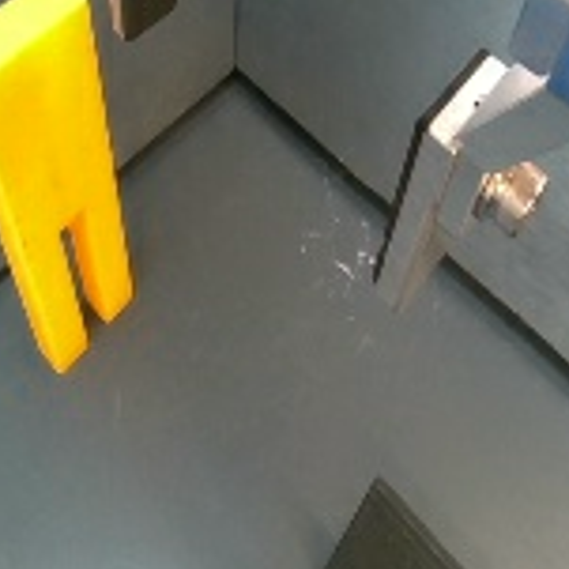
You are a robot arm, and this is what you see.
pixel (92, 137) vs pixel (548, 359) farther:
pixel (548, 359)
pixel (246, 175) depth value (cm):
37.4
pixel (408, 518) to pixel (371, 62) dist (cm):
20.7
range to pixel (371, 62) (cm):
36.4
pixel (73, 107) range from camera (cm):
22.3
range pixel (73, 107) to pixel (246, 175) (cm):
16.2
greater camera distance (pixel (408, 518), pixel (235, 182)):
pixel (235, 182)
